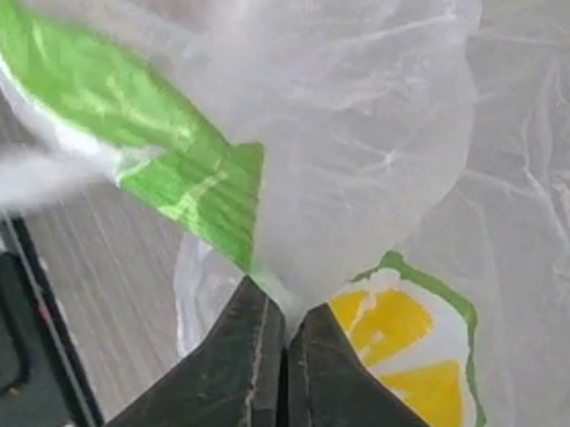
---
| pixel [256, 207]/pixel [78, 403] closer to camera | pixel [256, 207] |
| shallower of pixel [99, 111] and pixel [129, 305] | pixel [99, 111] |
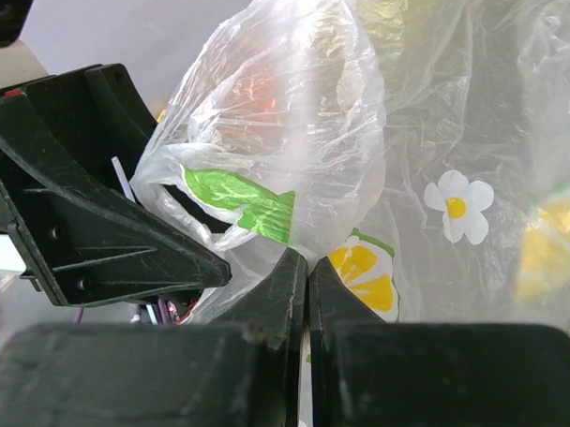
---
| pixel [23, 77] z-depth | 8.1 inches |
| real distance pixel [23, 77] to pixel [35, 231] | 3.1 inches |
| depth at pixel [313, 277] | 4.5 inches |
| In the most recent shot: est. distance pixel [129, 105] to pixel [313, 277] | 6.5 inches |
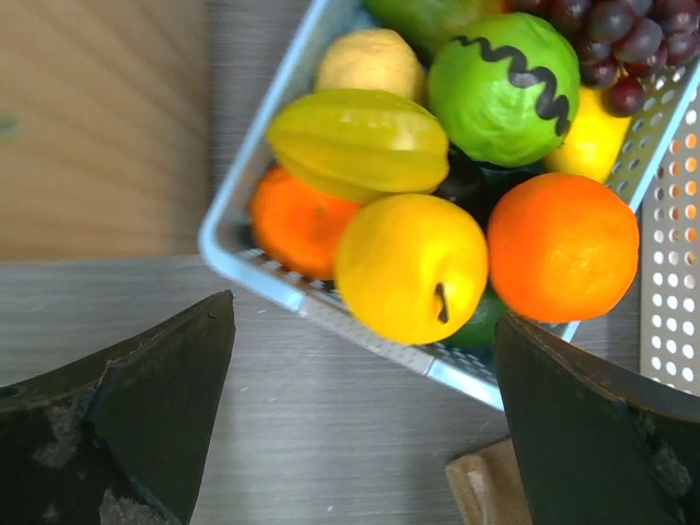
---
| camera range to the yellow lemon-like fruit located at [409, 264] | 8.7 inches |
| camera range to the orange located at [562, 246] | 8.5 inches |
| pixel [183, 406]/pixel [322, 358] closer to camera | pixel [183, 406] |
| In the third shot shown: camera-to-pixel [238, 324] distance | 13.5 inches |
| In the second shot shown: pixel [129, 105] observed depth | 9.0 inches |
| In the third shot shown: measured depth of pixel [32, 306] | 13.3 inches |
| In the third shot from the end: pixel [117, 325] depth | 17.4 inches |
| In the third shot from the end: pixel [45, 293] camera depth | 18.1 inches |
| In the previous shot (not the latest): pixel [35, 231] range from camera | 7.3 inches |
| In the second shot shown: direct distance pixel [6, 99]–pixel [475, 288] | 12.8 inches |
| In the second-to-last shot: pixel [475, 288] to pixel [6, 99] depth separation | 6.0 inches |
